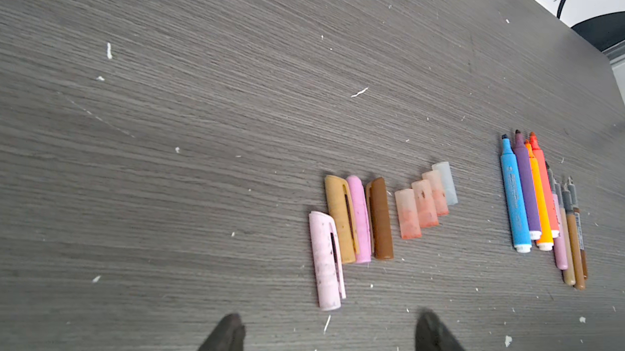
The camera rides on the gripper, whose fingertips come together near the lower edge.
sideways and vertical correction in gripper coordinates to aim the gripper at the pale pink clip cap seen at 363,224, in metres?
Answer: 0.028 metres to the right; 0.069 metres down
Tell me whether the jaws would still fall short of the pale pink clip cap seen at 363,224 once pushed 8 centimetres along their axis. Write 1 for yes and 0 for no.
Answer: 1
